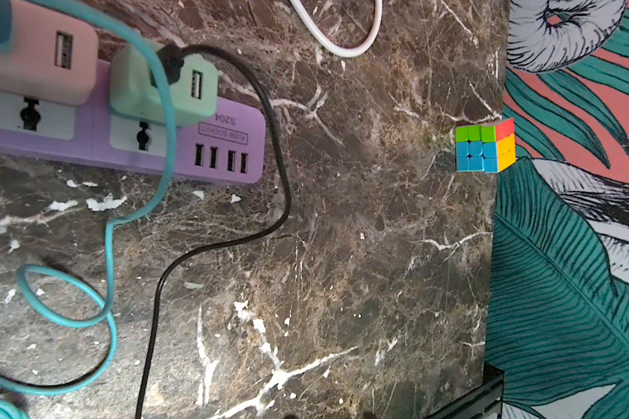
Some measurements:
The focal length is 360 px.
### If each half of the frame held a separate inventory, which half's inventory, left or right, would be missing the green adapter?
Right.

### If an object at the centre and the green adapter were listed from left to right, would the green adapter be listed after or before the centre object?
Before.

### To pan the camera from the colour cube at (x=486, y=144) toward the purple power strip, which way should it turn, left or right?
Left.

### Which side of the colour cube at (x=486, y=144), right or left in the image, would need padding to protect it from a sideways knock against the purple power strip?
Left.

